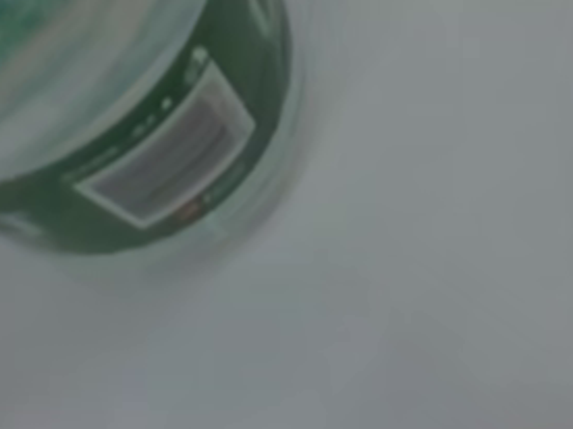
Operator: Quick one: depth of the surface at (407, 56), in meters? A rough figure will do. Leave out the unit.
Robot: 0.21
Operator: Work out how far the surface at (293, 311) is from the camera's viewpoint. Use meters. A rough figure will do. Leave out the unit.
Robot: 0.20
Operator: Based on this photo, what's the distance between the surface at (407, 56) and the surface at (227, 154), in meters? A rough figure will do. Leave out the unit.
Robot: 0.06
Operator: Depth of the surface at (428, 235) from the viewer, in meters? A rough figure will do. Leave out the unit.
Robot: 0.20
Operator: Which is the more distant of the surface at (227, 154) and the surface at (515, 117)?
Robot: surface at (515, 117)
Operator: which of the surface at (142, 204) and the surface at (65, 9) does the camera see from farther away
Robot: surface at (142, 204)
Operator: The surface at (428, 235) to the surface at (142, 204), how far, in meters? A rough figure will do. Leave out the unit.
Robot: 0.06
